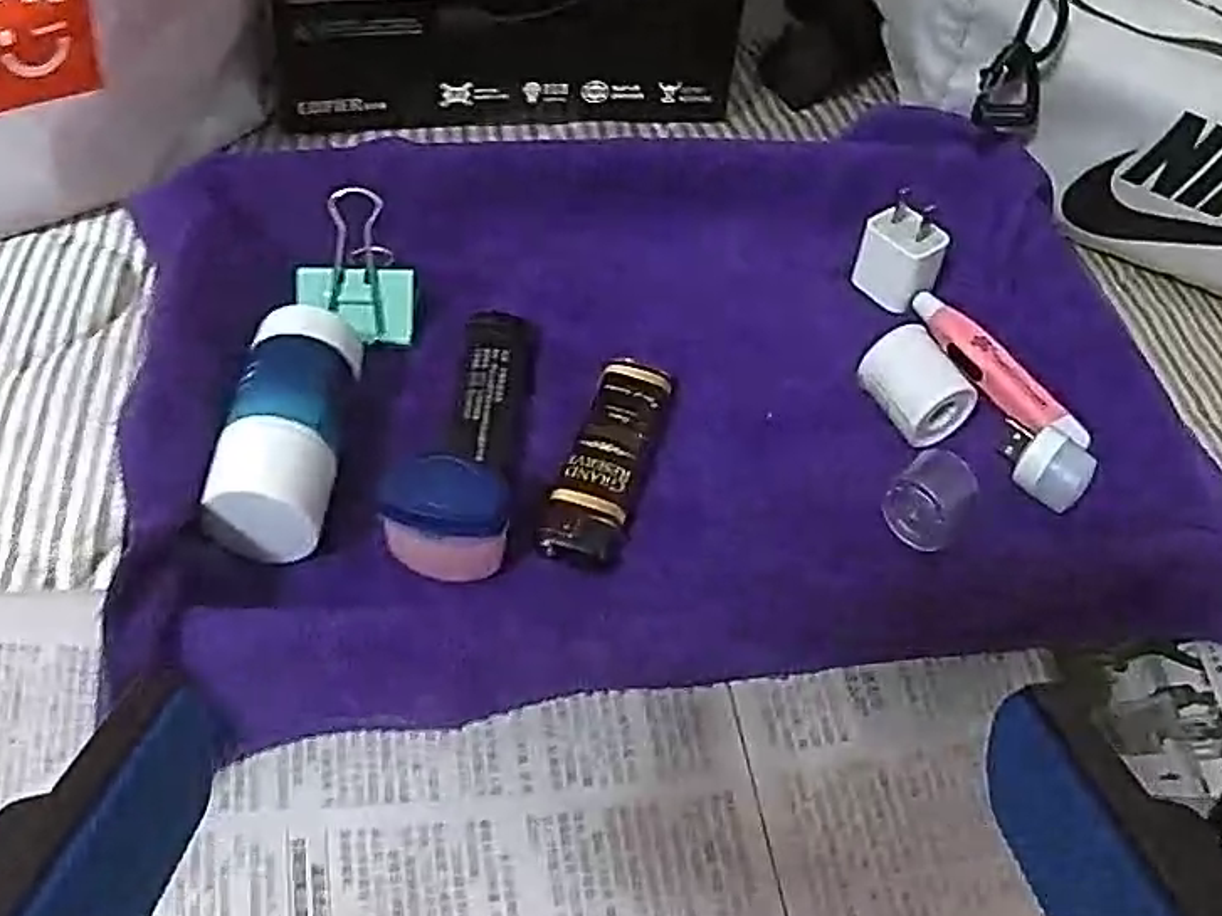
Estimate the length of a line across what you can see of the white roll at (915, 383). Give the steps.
Physical size ≈ 4.1 cm
Edge pixels: (878, 339), (955, 432)
Size in the image = √((955 − 878)² + (432 − 339)²) = 121 px
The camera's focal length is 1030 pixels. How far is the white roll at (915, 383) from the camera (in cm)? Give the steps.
Distance = focal length × physical size / size in the image = 1030 × 4.1 / 121 = 34.9 cm
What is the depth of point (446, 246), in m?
0.388
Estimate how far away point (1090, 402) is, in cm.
34.5
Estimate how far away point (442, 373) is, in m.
0.345
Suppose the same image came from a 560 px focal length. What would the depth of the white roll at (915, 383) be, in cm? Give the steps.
Distance = focal length × physical size / size in the image = 560 × 4.1 / 121 = 19.0 cm
